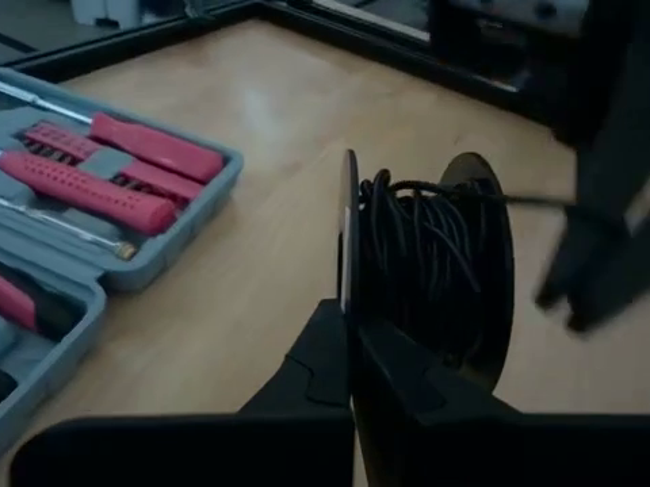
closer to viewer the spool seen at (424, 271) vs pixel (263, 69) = spool seen at (424, 271)
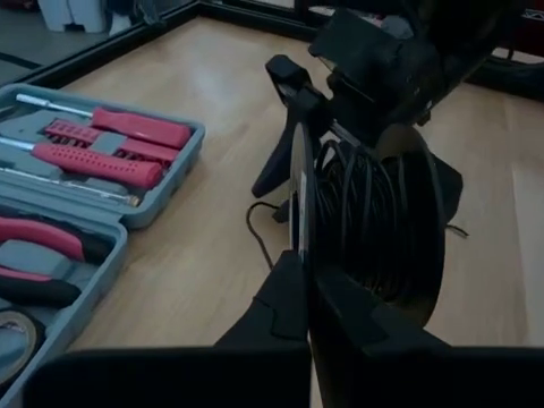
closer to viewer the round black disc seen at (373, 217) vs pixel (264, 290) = pixel (264, 290)
